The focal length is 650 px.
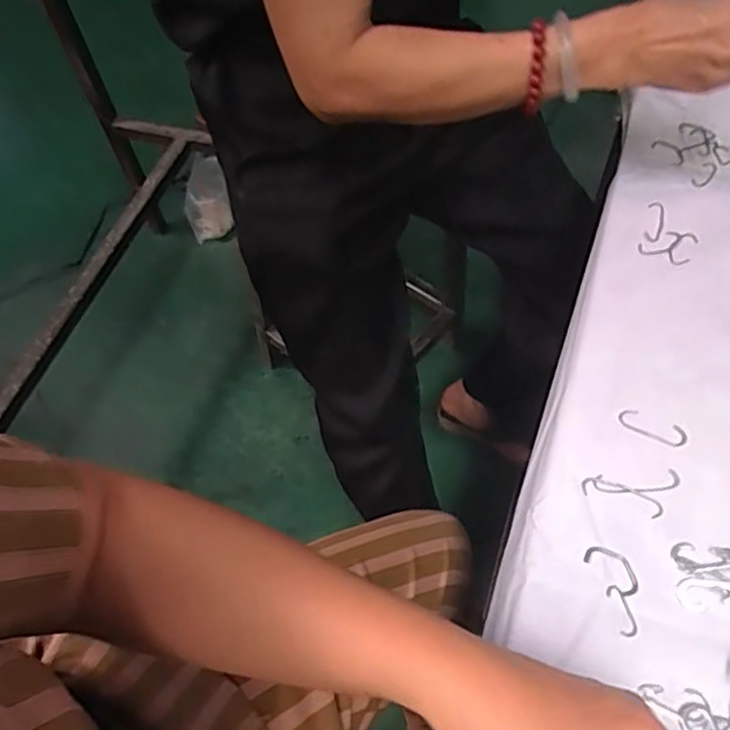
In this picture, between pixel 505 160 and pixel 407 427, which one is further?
pixel 407 427

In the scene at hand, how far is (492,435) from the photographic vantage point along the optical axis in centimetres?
114.5

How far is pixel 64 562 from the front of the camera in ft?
0.946

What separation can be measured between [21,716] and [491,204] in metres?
0.684

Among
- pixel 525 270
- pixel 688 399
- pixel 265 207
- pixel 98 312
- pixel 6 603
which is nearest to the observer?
pixel 6 603

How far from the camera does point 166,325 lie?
148.5 centimetres

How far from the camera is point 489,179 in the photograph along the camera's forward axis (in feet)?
2.508

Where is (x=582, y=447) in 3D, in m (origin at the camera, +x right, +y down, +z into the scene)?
(0.148, 0.056, 0.445)

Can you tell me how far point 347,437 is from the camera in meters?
0.884

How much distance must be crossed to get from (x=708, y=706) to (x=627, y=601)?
0.213ft

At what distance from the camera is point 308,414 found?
132.7cm

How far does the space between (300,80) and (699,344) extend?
14.11 inches

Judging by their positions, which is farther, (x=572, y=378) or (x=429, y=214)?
(x=429, y=214)

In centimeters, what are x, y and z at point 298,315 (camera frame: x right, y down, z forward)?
(-8.1, -6.1, 80.0)

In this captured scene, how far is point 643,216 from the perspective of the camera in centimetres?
54.4

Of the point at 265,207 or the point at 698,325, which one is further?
the point at 265,207

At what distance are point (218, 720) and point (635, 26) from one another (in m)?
0.538

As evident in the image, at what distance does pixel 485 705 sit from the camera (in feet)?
0.863

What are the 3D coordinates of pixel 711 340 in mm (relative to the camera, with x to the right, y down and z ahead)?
(257, -18, 485)

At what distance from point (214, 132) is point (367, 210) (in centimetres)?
17.8

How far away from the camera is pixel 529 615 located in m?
0.394

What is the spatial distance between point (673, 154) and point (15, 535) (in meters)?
0.585

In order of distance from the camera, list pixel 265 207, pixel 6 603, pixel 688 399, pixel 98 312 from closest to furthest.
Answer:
1. pixel 6 603
2. pixel 688 399
3. pixel 265 207
4. pixel 98 312
